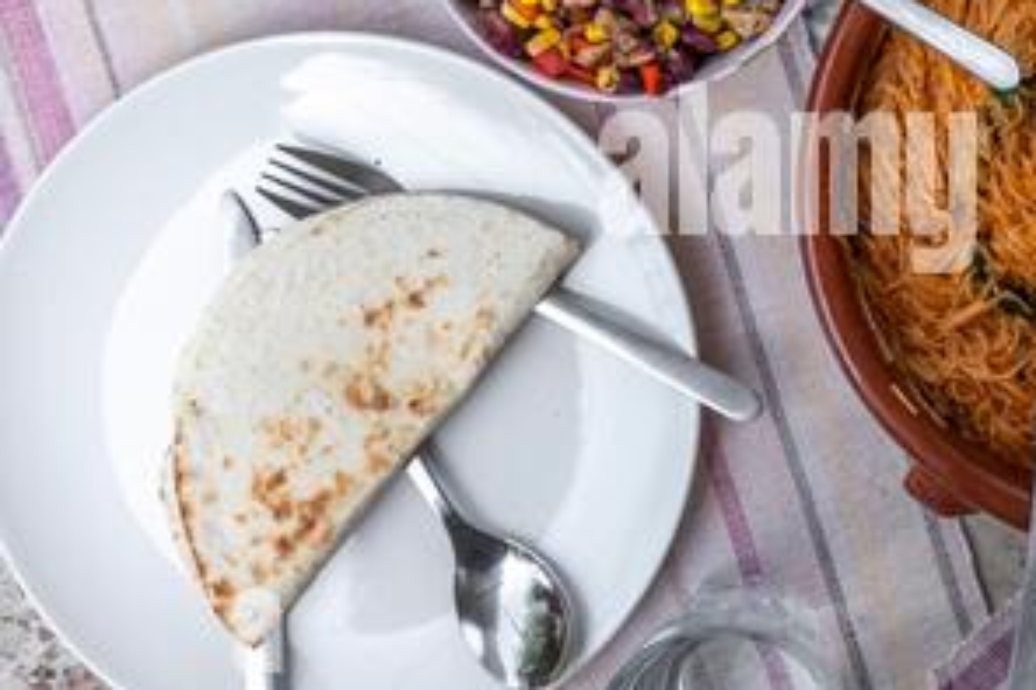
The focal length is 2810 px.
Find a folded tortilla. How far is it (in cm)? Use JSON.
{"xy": [334, 380], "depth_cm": 107.9}
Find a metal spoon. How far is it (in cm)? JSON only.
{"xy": [894, 5], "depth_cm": 100.4}
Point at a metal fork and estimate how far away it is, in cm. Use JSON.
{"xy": [558, 306], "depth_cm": 108.9}
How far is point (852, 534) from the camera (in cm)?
112.2
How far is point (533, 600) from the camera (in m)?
1.088
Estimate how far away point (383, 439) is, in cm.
107.7
